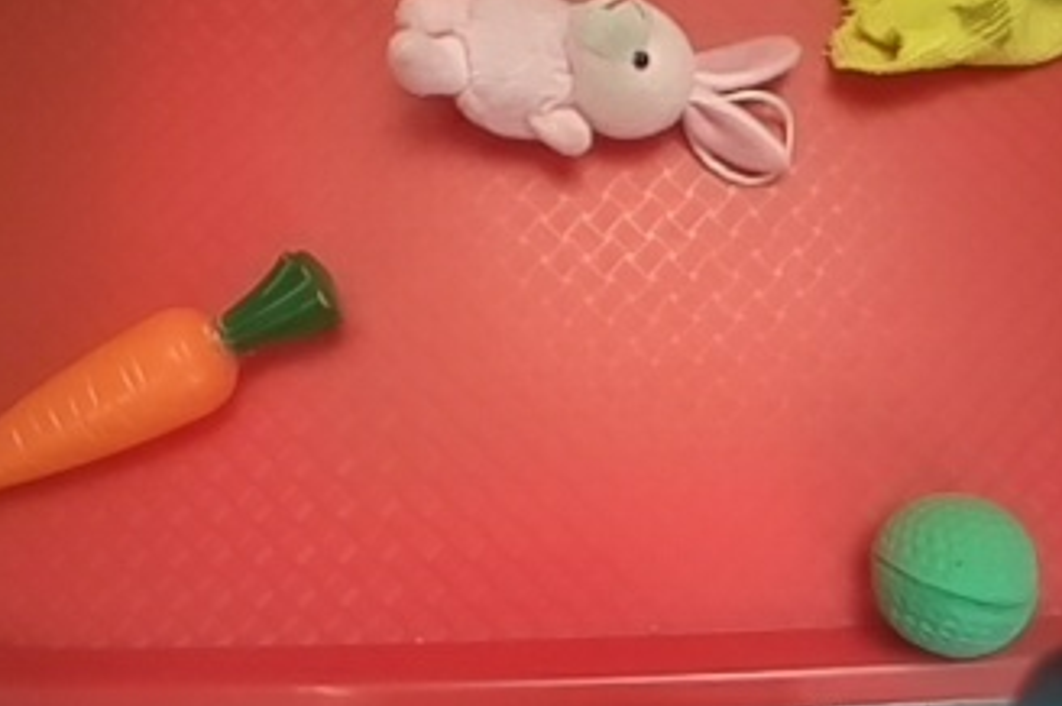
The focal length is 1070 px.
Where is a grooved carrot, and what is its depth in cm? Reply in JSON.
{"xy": [166, 370], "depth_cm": 26.3}
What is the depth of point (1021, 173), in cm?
29.1
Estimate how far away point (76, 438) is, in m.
0.27
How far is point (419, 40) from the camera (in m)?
0.27
